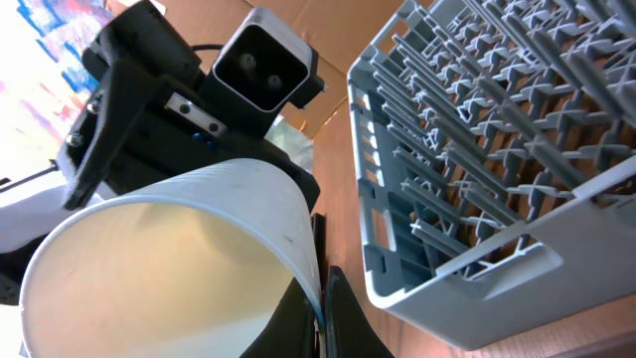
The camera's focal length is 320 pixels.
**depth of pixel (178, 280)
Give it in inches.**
4.9

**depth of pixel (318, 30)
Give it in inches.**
29.3

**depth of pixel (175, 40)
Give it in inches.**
9.5

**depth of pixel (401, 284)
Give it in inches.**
11.4

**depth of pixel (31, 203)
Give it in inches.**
11.9

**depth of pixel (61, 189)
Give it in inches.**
11.7

